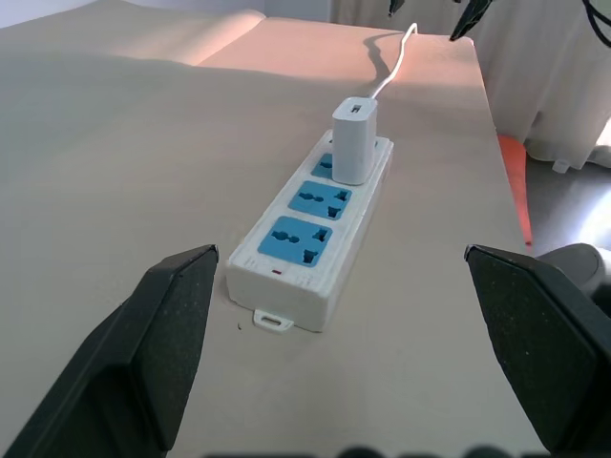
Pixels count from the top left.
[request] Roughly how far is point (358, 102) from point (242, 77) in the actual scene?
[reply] Approximately 30.4 cm.
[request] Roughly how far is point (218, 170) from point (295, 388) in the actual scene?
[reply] Approximately 20.5 cm.
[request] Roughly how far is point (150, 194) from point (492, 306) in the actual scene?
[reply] Approximately 27.2 cm.
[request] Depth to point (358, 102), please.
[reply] Approximately 24.8 cm.
